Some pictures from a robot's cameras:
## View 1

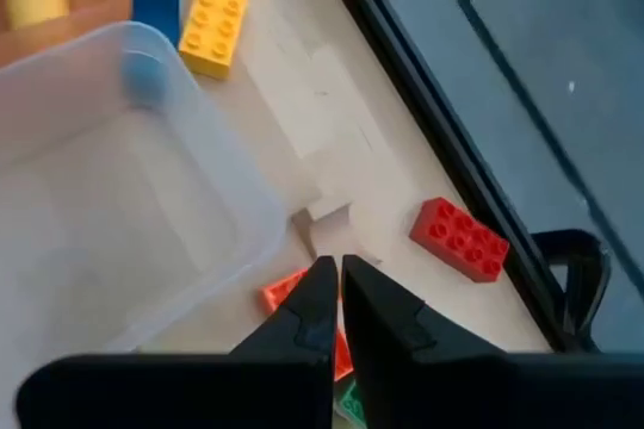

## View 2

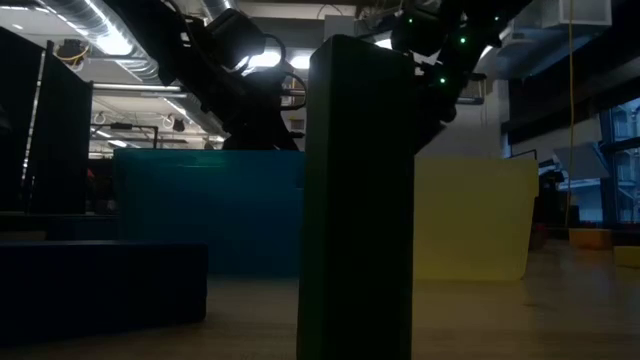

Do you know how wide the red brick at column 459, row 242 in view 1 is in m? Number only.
0.037
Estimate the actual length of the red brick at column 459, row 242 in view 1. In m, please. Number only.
0.069
